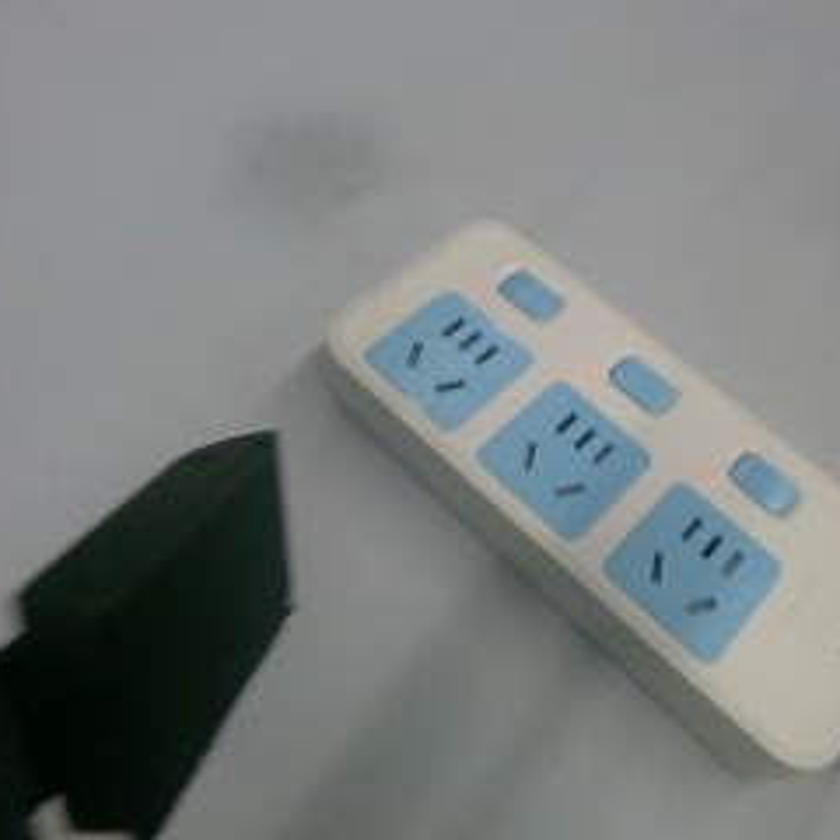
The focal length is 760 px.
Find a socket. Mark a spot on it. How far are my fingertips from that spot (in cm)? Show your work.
Where the fingertips would meet: at (593, 470), depth ≈ 11.4 cm
Socket: at (561, 456), depth ≈ 19.9 cm
Forward = object depth - fingertip depth = 19.9 - 11.4 = 8.5 cm
Right of the fingertips ≈ -0.1 cm
Down from the fingertips ≈ 0.2 cm
Distance = √(forward² + right² + down²) = √(8.5² + (-0.1)² + 0.2²) = 8.5 cm
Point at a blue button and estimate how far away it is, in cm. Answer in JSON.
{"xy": [757, 477], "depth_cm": 20.3}
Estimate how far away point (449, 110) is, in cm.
30.3
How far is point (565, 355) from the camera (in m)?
0.22
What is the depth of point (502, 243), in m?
0.23
